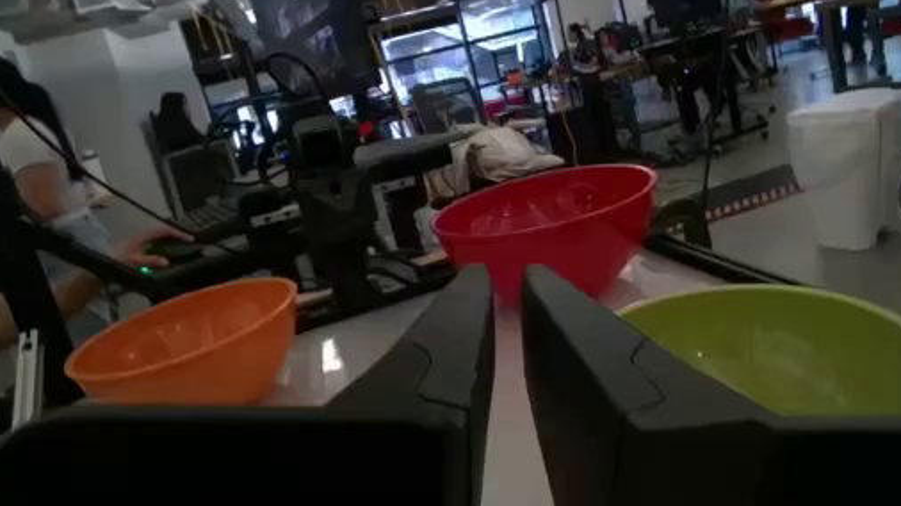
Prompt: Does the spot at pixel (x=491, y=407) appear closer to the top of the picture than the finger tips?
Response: no

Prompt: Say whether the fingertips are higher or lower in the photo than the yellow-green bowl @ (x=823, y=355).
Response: higher

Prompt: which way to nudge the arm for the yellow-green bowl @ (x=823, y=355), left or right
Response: right

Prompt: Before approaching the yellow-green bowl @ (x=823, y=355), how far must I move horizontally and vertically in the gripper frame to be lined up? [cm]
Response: right by 21.2 cm and down by 15.5 cm

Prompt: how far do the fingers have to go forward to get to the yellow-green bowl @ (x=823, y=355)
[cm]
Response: 18.7 cm

